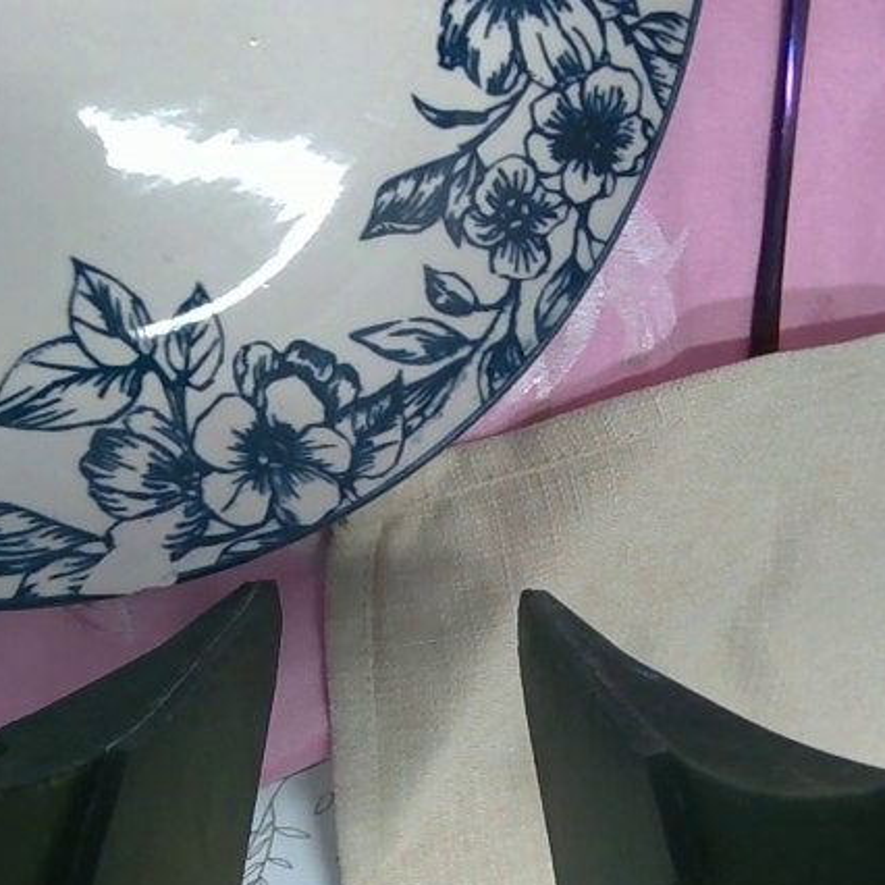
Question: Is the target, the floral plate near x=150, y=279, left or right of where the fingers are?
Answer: left

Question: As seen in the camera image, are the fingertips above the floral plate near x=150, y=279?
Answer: no

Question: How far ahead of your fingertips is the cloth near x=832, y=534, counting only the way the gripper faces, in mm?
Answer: 61

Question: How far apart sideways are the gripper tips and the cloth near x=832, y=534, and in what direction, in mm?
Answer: right: 124

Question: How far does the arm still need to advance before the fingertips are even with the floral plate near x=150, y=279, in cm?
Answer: 3.0

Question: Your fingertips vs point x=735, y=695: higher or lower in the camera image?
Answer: higher

